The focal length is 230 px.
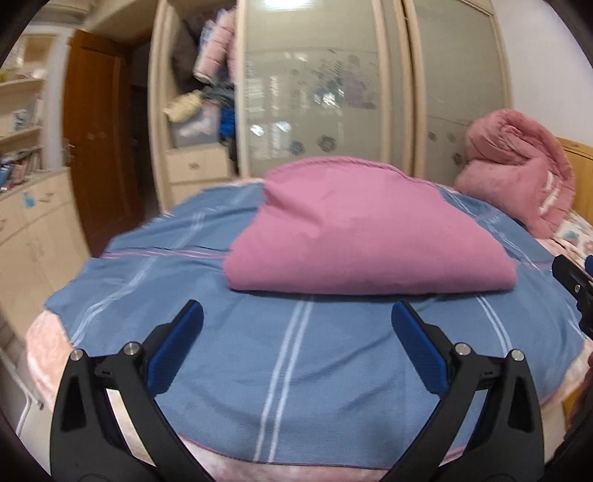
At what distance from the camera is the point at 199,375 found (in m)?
0.19

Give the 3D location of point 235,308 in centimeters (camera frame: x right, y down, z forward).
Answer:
(-8.3, 9.9, 29.1)

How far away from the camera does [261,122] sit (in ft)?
3.59

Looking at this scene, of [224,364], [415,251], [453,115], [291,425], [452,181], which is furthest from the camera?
[452,181]

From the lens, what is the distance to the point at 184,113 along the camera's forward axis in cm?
109.6

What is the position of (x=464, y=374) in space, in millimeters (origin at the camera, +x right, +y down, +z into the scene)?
(55, 46, 49)

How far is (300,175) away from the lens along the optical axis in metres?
0.46

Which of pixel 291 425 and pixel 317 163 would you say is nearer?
pixel 291 425

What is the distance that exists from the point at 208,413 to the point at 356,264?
0.25 m

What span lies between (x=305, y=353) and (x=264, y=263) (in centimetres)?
13.3

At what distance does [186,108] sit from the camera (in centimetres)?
108.1

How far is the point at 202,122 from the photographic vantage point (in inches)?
45.63

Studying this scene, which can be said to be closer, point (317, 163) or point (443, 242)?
point (443, 242)

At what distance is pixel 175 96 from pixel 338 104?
1.07m

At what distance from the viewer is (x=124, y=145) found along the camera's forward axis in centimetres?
160.4

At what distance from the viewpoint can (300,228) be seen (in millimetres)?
325

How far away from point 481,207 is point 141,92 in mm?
4087

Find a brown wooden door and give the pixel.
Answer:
[99, 134]
